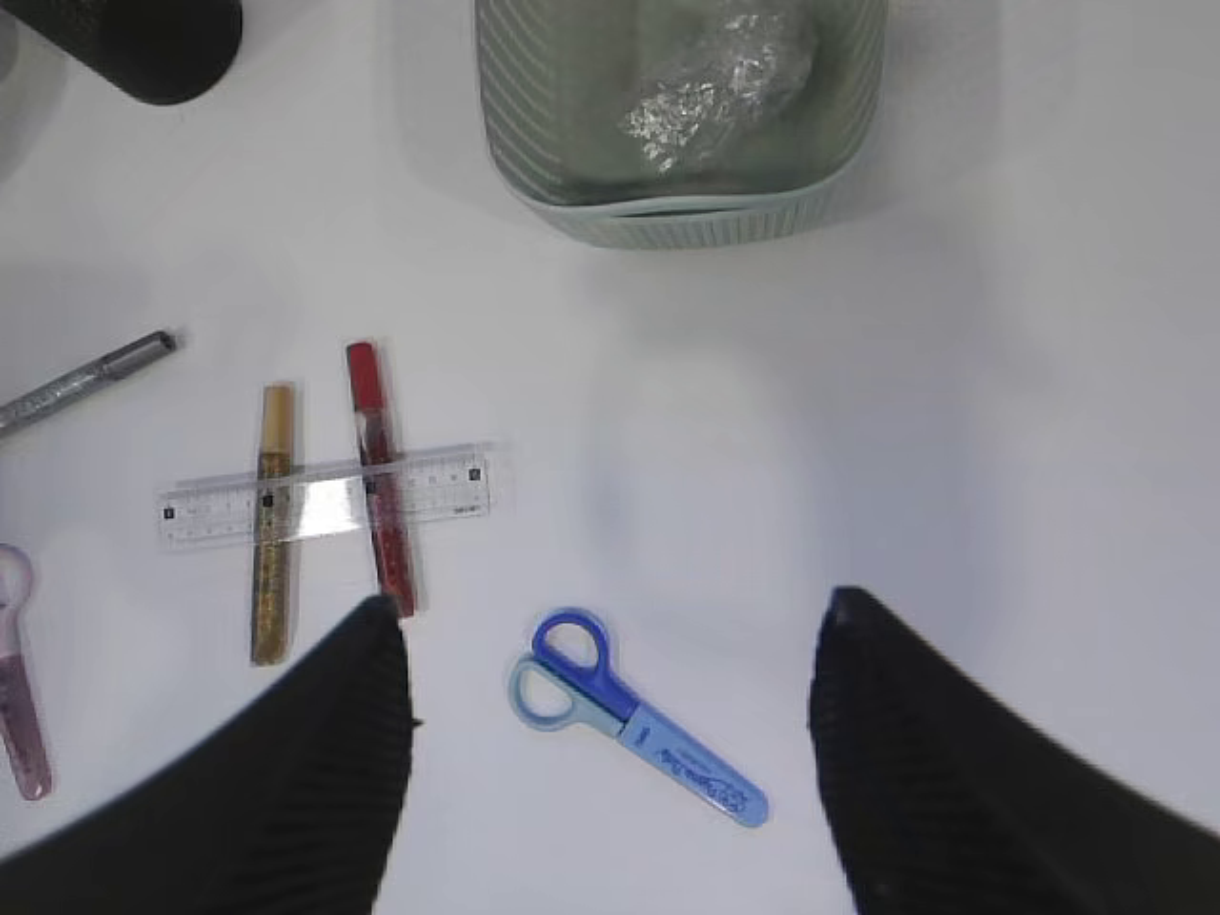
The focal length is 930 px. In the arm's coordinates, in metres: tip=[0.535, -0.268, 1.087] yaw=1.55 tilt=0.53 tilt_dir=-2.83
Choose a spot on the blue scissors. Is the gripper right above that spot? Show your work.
Blue scissors: at (607, 706)
Going straight down, the gripper lands at: (720, 523)
Offset right in the picture ≈ -0.050 m
Offset up in the picture ≈ -0.078 m
Picture right, in the arm's axes = (cos(yaw), sin(yaw)) = (cos(1.55), sin(1.55)) = (0.021, 1.000)
Picture up, in the arm's axes = (-sin(yaw), cos(yaw)) = (-1.000, 0.021)
Move = offset right * picture right + offset up * picture up = -0.050 * (0.021, 1.000) + (-0.078) * (-1.000, 0.021) = (0.077, -0.052) m
Goal = tip + move = (0.535, -0.268) + (0.077, -0.052) = (0.612, -0.320) m
Distance to move = sqrt(0.077^2 + (-0.052)^2) = 0.093 m
Lined up (within 0.02 m)? 0.093 >= 0.02, so no
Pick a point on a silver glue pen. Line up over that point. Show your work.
Silver glue pen: at (121, 363)
Going straight down, the gripper lands at: (720, 523)
Offset right in the picture ≈ -0.295 m
Offset up in the picture ≈ 0.081 m
Picture right, in the arm's axes = (cos(yaw), sin(yaw)) = (cos(1.55), sin(1.55)) = (0.021, 1.000)
Picture up, in the arm's axes = (-sin(yaw), cos(yaw)) = (-1.000, 0.021)
Move = offset right * picture right + offset up * picture up = -0.295 * (0.021, 1.000) + 0.081 * (-1.000, 0.021) = (-0.087, -0.293) m
Goal = tip + move = (0.535, -0.268) + (-0.087, -0.293) = (0.448, -0.561) m
Distance to move = sqrt((-0.087)^2 + (-0.293)^2) = 0.306 m
Lined up to begin with (within 0.02 m)? 0.306 >= 0.02, so no
